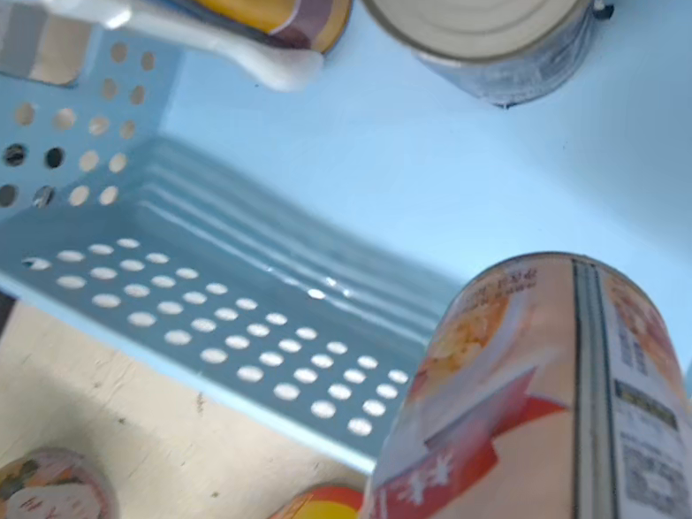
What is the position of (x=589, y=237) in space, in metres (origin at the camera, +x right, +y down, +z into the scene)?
(0.111, -0.009, 0.254)

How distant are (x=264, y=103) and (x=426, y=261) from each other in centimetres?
10.2

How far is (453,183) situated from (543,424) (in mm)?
209

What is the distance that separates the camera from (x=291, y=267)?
304 mm

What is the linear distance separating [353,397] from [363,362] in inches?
1.17

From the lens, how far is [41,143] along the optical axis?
26.5 centimetres

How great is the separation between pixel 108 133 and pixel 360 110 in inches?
4.12

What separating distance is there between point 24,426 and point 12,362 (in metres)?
0.032

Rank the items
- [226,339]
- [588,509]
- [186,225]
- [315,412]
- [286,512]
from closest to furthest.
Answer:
[588,509] → [315,412] → [226,339] → [286,512] → [186,225]

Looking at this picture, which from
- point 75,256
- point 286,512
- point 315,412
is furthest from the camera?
point 286,512

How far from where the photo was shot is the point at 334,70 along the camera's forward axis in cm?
28.6

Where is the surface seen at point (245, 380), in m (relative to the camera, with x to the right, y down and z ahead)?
(-0.033, 0.041, 0.234)

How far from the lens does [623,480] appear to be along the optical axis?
0.065m

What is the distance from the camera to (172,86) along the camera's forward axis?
12.21 inches

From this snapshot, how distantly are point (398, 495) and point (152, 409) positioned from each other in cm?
28.7

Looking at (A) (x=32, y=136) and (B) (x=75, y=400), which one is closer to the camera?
(A) (x=32, y=136)

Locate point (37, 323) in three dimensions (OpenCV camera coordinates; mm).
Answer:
(-149, 31, 358)

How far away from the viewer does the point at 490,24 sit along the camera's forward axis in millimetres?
158

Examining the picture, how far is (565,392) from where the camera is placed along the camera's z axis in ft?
0.252

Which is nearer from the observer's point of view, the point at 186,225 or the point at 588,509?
the point at 588,509

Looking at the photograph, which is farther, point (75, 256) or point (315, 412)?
point (75, 256)

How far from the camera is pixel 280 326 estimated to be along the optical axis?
0.279 metres

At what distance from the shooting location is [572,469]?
0.066 metres
